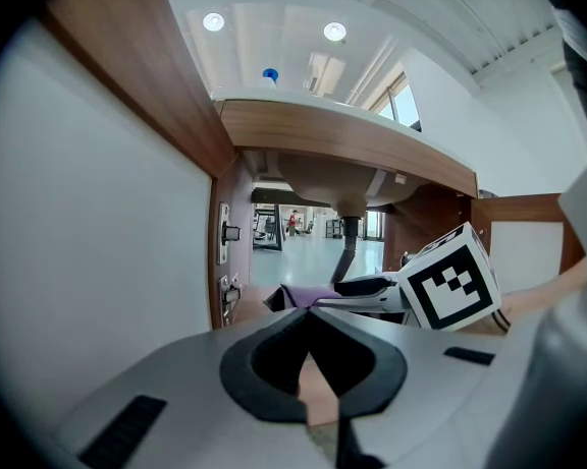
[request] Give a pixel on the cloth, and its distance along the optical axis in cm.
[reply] 306,294, 20.9 centimeters
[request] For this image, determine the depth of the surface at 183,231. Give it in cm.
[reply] about 9.4 centimeters
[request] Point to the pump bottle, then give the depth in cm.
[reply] no pump bottle in view
